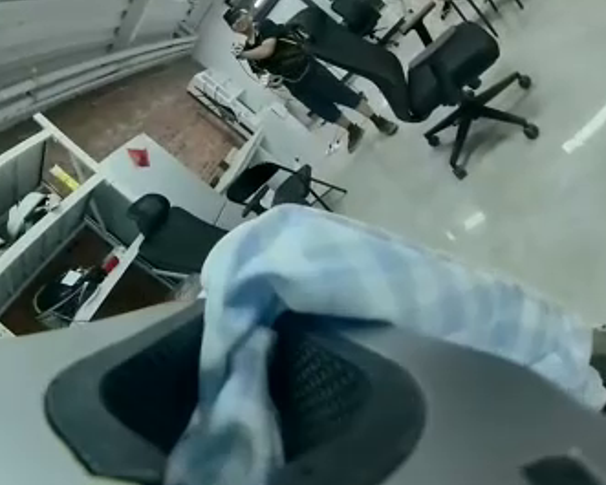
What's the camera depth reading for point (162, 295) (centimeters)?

188 centimetres

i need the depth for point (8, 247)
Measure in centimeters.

82 centimetres

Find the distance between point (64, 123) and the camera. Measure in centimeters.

174 centimetres

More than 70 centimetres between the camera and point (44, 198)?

Yes

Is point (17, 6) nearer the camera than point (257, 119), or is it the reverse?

Point (17, 6)

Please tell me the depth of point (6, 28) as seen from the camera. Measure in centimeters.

84 centimetres

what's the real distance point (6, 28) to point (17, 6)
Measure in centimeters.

19 centimetres

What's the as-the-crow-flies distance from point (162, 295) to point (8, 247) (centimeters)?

114 centimetres

